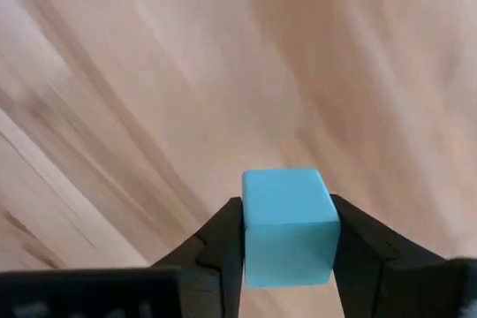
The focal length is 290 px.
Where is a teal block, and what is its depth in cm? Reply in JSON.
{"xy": [291, 220], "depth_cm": 8.2}
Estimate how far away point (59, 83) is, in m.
0.142
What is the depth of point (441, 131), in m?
0.152
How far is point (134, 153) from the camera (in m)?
0.154
